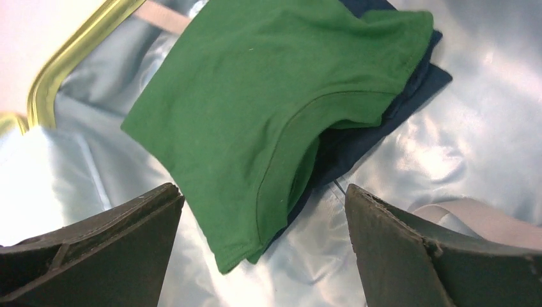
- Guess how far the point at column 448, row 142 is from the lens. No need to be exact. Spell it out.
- twenty-four centimetres
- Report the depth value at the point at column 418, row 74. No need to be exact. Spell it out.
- twenty-four centimetres
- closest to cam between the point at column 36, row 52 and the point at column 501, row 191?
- the point at column 501, row 191
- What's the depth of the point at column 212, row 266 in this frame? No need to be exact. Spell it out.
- twenty-nine centimetres
